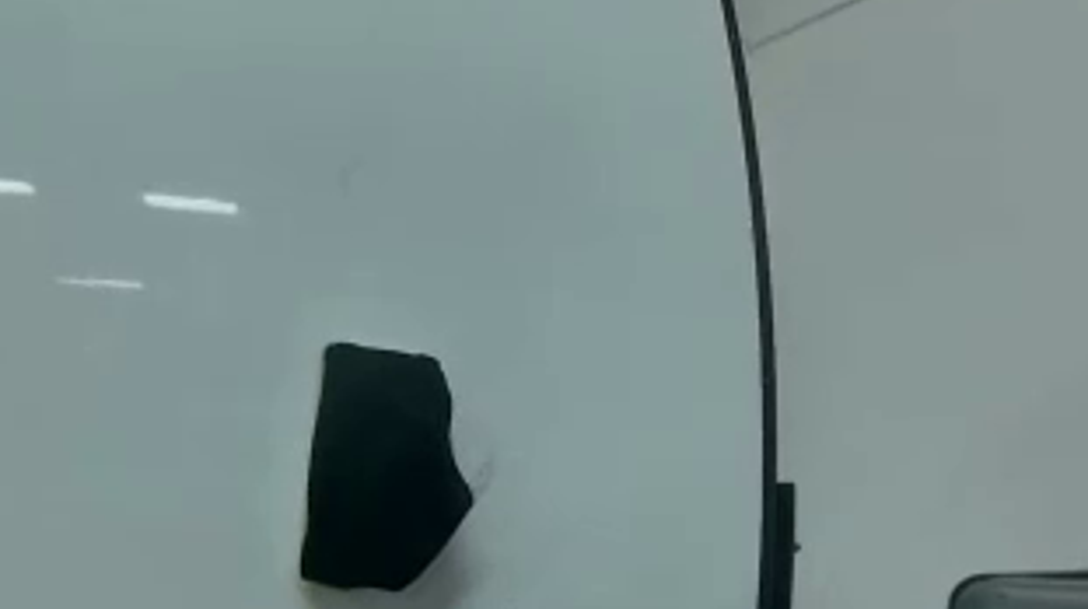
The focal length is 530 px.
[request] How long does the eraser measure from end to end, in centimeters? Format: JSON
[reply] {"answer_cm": 10.5}
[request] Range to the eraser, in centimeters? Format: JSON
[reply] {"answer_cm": 22.7}
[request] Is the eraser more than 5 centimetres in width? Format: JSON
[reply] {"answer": true}
